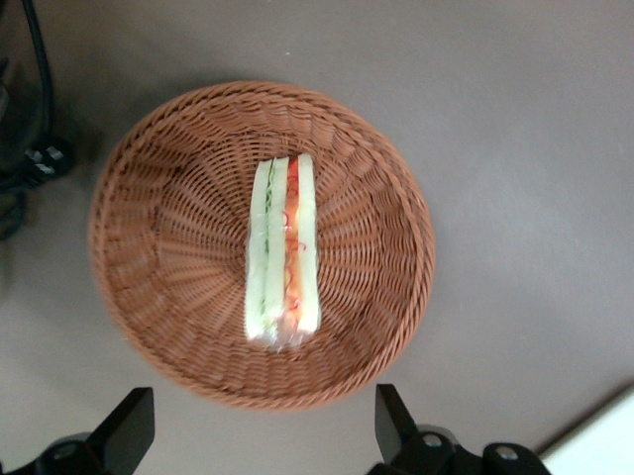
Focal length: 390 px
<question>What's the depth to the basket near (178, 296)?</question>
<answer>36.5 cm.</answer>
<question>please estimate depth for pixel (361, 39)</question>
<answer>32.7 cm.</answer>
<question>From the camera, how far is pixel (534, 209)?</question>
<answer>35.9 cm.</answer>
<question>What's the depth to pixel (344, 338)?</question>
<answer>37.6 cm.</answer>
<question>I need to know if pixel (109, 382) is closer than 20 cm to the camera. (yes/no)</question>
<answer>No.</answer>
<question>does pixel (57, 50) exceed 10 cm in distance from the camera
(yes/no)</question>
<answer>Yes.</answer>
